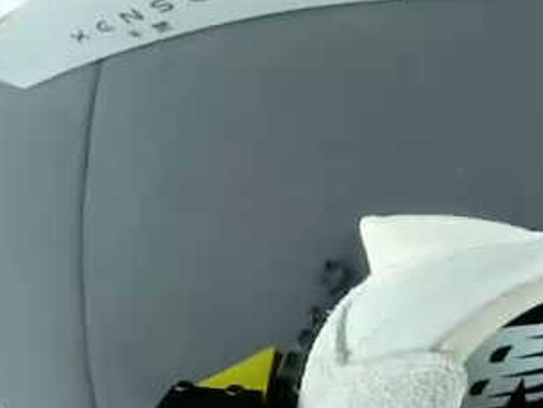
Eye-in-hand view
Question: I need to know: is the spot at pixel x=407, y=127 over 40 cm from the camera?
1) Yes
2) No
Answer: 2

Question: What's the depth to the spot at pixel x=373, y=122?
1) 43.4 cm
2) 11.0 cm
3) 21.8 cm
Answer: 3

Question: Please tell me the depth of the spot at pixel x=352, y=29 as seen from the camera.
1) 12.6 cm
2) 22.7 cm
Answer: 2

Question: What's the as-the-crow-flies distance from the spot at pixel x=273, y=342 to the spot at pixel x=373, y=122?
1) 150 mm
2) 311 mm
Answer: 1

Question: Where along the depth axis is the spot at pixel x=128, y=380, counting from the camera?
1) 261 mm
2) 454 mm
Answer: 1

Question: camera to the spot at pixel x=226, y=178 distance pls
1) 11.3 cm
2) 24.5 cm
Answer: 2

